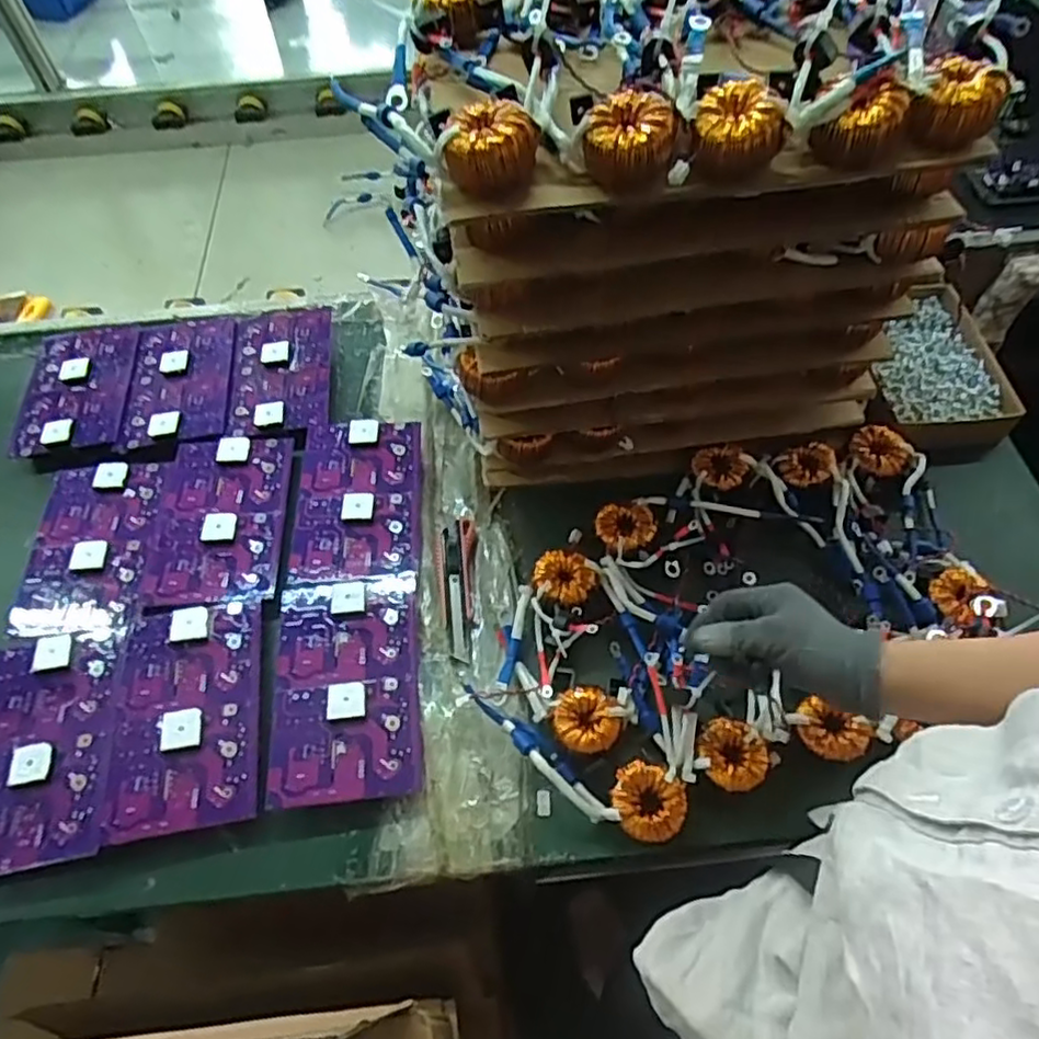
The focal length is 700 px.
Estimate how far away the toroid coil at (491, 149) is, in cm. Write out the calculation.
Edge pixels: (491, 99), (491, 198)
True size ≈ 6.7 cm
Size in the image = 198 - 99 = 99 px
Distance from the camera = focal length × true size / size in the image = 700 × 6.7 / 99 = 47.4 cm
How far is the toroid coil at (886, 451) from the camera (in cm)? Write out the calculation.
Edge pixels: (847, 452), (915, 452)
True size ≈ 7.1 cm
Size in the image = 915 - 847 = 68 px
Distance from the camera = focal length × true size / size in the image = 700 × 7.1 / 68 = 73.1 cm
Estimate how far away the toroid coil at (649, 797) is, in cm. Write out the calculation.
Edge pixels: (649, 762), (649, 844)
True size ≈ 6.5 cm
Size in the image = 844 - 762 = 82 px
Distance from the camera = focal length × true size / size in the image = 700 × 6.5 / 82 = 55.5 cm
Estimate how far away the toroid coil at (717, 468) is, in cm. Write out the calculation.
Edge pixels: (690, 468), (751, 468)
True size ≈ 6.3 cm
Size in the image = 751 - 690 = 61 px
Distance from the camera = focal length × true size / size in the image = 700 × 6.3 / 61 = 72.3 cm
